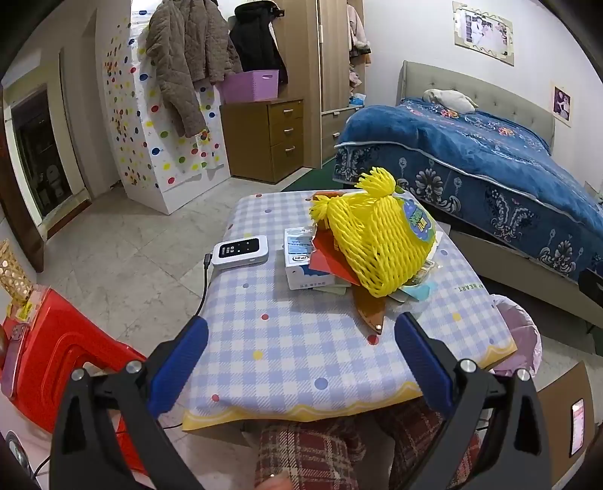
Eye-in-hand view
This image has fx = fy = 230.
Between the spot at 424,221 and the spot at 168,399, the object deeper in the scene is the spot at 424,221.
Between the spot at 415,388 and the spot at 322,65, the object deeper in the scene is the spot at 322,65.
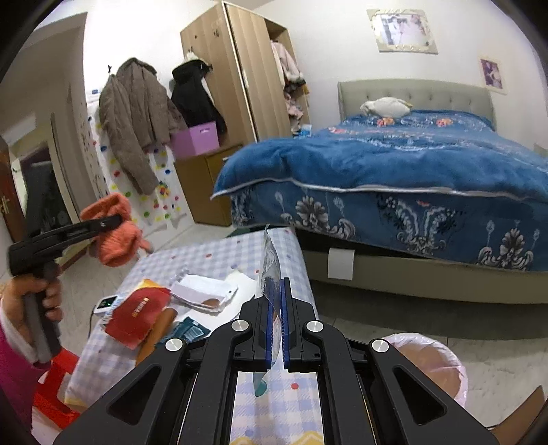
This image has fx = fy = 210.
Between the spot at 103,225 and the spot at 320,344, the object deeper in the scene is the spot at 103,225.
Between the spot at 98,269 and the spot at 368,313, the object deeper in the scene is the spot at 98,269.
